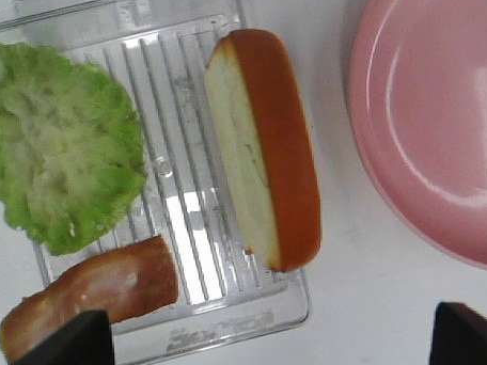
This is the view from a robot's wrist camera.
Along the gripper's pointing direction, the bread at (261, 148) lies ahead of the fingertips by 3 in.
